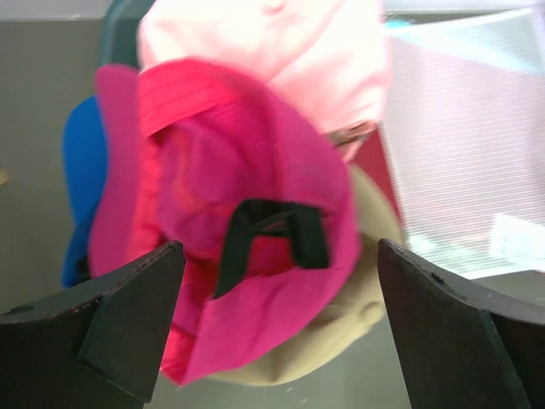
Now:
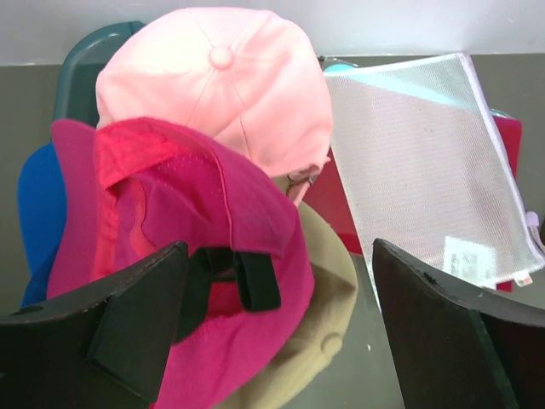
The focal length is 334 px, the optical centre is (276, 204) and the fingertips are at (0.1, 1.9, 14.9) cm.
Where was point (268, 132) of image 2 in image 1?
[320, 83]
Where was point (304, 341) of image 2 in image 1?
[342, 307]
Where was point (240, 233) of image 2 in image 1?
[293, 184]
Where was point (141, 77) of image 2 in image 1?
[187, 21]
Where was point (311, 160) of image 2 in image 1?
[363, 117]
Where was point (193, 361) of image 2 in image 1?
[231, 318]
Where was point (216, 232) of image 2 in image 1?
[263, 184]
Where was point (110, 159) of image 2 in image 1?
[152, 106]
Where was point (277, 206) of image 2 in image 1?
[330, 159]
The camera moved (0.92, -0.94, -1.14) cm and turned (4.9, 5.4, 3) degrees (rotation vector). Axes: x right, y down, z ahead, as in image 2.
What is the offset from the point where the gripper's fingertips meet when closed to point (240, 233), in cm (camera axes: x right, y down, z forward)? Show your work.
In image 1: (293, 184)
Lens distortion: small
Without the rotation = (293, 184) rotated by (-4.9, -5.4, -3) degrees = (261, 213)
Disparity in x = 261 - 240 = 21 px
Pixels from centre = 261 - 276 = -15 px
Depth = (focal length * move right - pixels from centre * move ahead) / disparity = (334 * 0.92 - (-15) * (-1.14)) / 21 = (307.28 - 17.1) / 21 = 290.18 / 21 = 13.8 cm
Right of the camera = (x - centre x) * depth / focal length = (240 - 276) * 13.8 / 334 = -1.5 cm
Down from the camera = (y - centre y) * depth / focal length = (233 - 204) * 13.8 / 334 = 1.2 cm
Offset = (right, down, depth) - fingertips = (-1.5, 1.2, 13.8) - (0.1, 1.9, 14.9) = (-1.6, -0.7, -1.1) cm
Is that point where the fingertips would close? maybe
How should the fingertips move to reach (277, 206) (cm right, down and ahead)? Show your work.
In image 1: (330, 159)
Lens distortion: small
Without the rotation = (330, 159) rotated by (-4.9, -5.4, -3) degrees = (296, 186)
Disparity in y = 186 - 206 = -20 px
Pixels from centre = 186 - 204 = -18 px
Depth = (focal length * move down - pixels from centre * move ahead) / disparity = (334 * (-0.94) - (-18) * (-1.14)) / (-20) = (-313.96 - 20.52) / (-20) = -334.48 / (-20) = 16.7 cm
Right of the camera = (x - centre x) * depth / focal length = (277 - 276) * 16.7 / 334 = 0.0 cm
Down from the camera = (y - centre y) * depth / focal length = (206 - 204) * 16.7 / 334 = 0.1 cm
Offset = (right, down, depth) - fingertips = (0.0, 0.1, 16.7) - (0.1, 1.9, 14.9) = (-0.1, -1.8, 1.8) cm
Is that point where the fingertips would close? no
